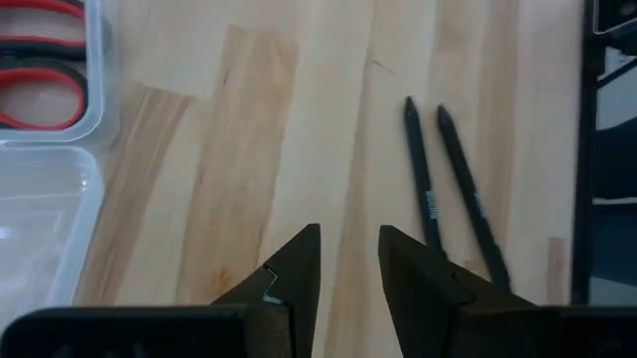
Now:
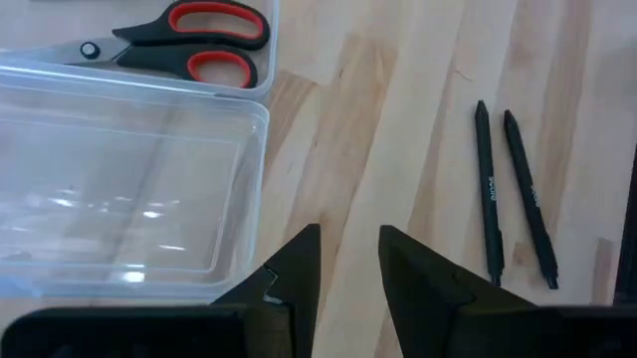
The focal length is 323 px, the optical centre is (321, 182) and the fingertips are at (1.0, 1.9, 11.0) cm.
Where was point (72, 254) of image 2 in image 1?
out of view
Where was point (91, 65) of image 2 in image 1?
out of view
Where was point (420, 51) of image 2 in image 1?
[328, 40]
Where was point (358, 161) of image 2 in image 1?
[262, 196]
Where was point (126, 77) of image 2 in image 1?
out of view
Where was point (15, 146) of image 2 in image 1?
out of view
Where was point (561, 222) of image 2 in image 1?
[510, 230]
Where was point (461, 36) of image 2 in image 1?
[376, 17]
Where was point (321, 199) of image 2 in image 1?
[217, 255]
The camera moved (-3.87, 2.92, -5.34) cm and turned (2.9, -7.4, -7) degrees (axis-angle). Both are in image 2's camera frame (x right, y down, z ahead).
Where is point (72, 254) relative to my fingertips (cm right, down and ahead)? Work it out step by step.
Same point in image 1: out of view, so can't triangulate
Depth by eye ≈ 20.2 cm
Right of the camera ≈ -15.8 cm
Down from the camera ≈ 4.6 cm
From the fingertips = (right, down, depth) − fingertips = (-15.8, 4.6, 20.2) − (1.0, 1.9, 11.0) = (-16.8, 2.7, 9.2) cm
Is that point where the fingertips would close? no
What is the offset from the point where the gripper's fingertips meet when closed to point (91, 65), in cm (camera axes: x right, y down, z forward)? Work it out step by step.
Same point in image 1: out of view, so can't triangulate
Depth by eye ≈ 21.5 cm
Right of the camera ≈ -15.5 cm
Down from the camera ≈ -7.9 cm
From the fingertips = (right, down, depth) − fingertips = (-15.5, -7.9, 21.5) − (1.0, 1.9, 11.0) = (-16.5, -9.8, 10.5) cm
Is that point where the fingertips would close? no
